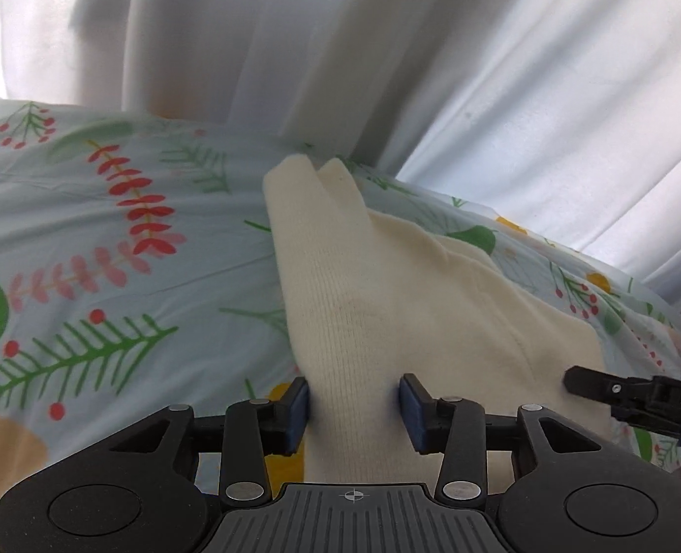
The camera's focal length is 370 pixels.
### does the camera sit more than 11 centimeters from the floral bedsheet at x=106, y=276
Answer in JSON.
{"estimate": true}

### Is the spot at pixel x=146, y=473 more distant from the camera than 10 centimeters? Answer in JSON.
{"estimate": false}

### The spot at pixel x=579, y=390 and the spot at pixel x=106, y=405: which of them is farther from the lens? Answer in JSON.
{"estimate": "spot at pixel x=579, y=390"}

